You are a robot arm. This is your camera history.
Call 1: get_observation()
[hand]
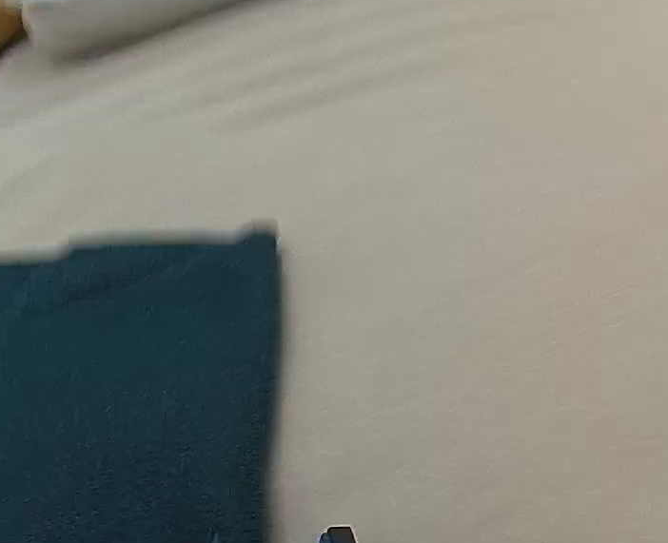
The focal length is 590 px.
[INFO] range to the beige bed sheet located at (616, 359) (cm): 14.1
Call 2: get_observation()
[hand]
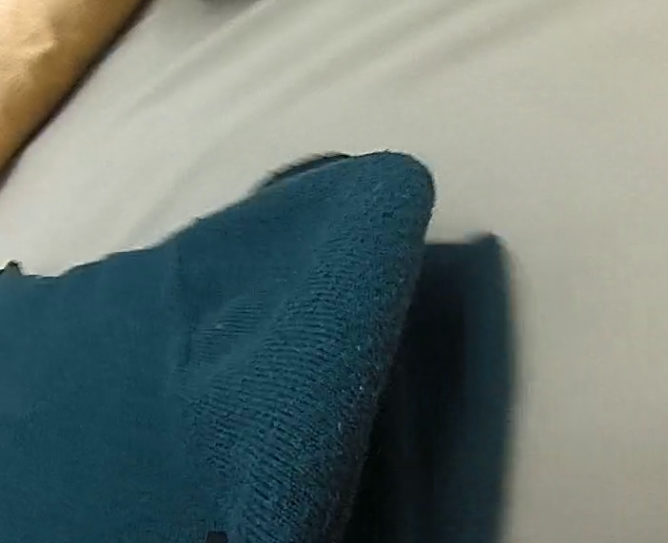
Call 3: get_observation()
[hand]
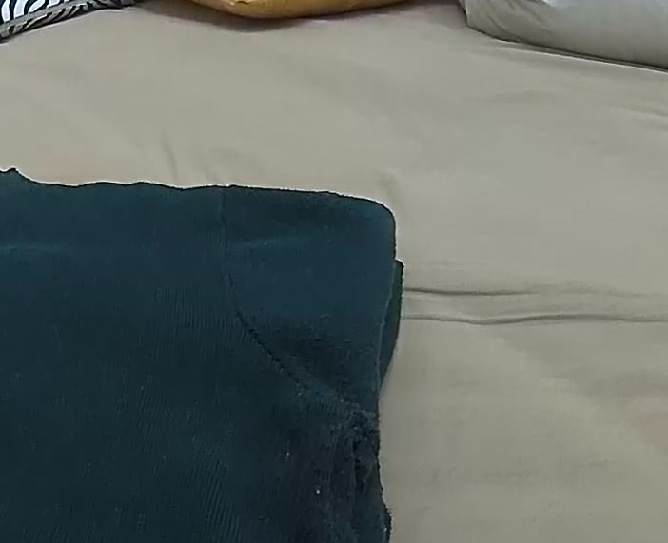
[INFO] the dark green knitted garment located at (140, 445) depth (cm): 22.2
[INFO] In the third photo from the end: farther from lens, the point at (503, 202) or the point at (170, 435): point at (503, 202)
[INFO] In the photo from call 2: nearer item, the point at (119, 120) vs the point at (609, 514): point at (609, 514)
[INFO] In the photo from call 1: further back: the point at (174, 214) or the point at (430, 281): point at (174, 214)
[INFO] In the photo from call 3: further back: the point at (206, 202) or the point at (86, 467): point at (206, 202)
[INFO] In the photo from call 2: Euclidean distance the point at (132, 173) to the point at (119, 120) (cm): 7.3
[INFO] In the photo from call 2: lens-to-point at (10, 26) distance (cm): 40.4
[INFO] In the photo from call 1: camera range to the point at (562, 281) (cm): 16.1
